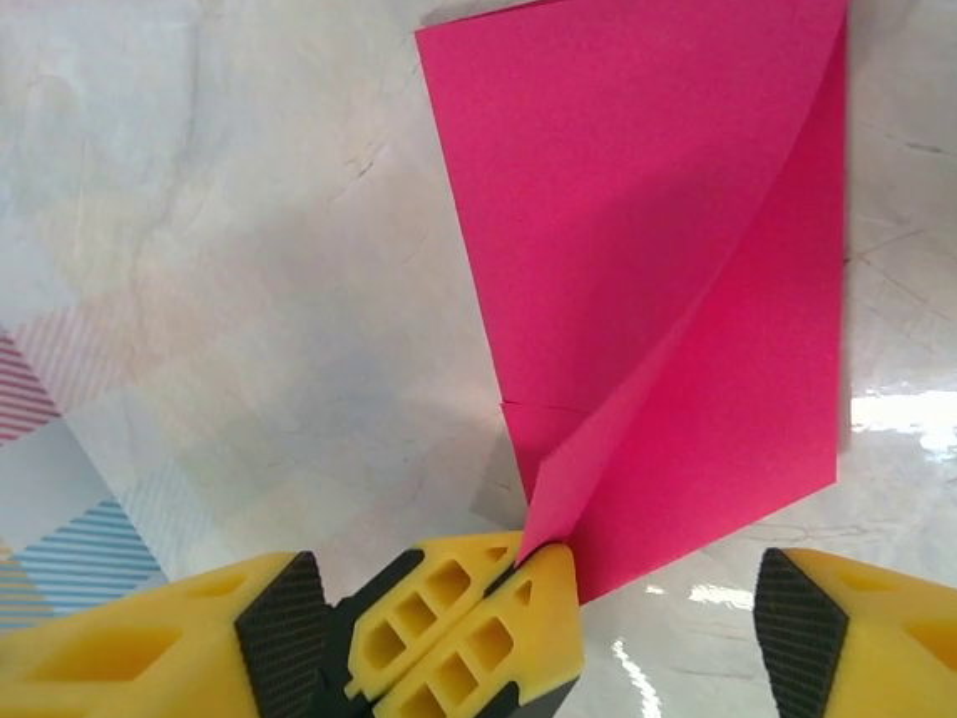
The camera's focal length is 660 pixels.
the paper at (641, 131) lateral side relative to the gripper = Right
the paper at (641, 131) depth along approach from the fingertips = 7 cm
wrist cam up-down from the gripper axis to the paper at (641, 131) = 5 cm up
